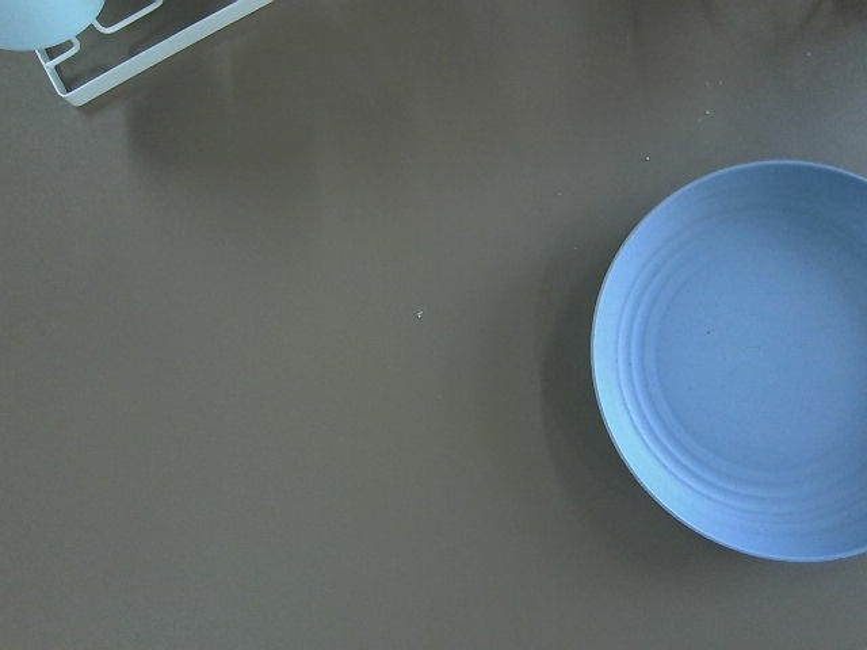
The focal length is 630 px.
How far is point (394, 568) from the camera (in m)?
0.368
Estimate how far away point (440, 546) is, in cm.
36.9
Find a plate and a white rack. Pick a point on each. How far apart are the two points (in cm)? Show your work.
Plate: pixel (729, 321), depth ≈ 37.7 cm
White rack: pixel (157, 54), depth ≈ 40.1 cm
Offset across the image ≈ 39.2 cm
Depth offset = 40.1 - 37.7 = 2.4 cm
Straight-line distance = √(offset across the image² + depth offset²) = √(39.2² + 2.4²) = 39.3 cm
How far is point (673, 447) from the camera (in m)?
0.364
